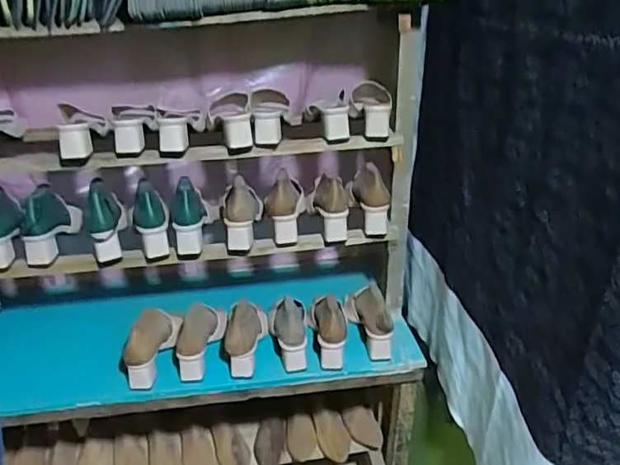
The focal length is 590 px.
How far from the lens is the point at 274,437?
156.7 centimetres

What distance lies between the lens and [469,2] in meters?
1.120

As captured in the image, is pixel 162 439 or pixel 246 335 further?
pixel 162 439

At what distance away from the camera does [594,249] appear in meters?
0.686

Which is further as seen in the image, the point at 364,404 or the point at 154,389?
the point at 364,404

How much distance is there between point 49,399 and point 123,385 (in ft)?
0.511

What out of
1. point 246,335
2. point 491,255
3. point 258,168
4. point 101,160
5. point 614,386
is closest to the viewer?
point 614,386

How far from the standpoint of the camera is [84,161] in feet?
3.547

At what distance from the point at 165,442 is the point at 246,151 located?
2.820 feet

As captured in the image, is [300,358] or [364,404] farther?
[364,404]

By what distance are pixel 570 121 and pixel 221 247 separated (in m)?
0.727

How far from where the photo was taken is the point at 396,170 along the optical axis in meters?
1.246

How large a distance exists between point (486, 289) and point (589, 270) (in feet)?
0.992

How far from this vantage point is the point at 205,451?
1539 mm

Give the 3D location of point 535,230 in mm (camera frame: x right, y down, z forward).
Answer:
(317, -3, 830)

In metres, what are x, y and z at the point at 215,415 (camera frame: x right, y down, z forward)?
(-0.265, 0.515, 1.656)

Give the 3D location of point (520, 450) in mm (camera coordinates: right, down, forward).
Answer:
(311, 322, 872)

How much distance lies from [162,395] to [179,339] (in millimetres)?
127

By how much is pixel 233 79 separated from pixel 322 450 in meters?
0.961

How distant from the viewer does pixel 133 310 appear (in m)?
1.441

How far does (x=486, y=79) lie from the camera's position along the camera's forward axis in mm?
1003

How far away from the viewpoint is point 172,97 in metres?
1.361

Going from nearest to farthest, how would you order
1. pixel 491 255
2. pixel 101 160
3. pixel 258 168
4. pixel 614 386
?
1. pixel 614 386
2. pixel 491 255
3. pixel 101 160
4. pixel 258 168
